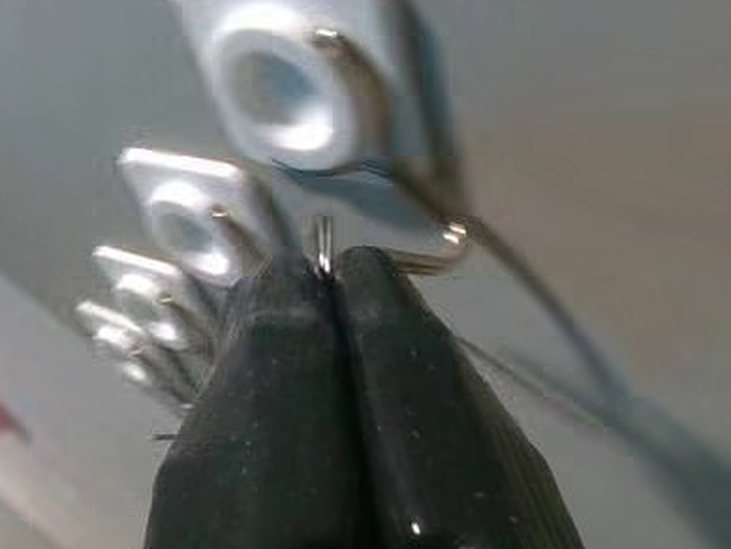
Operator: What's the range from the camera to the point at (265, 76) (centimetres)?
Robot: 13.9
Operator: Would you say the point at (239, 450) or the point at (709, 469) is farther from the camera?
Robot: point at (709, 469)
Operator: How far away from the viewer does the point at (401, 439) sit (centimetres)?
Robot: 6.5
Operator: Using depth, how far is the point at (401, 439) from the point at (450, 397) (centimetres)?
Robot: 0.6
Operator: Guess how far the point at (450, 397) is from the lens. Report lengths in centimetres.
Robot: 6.9
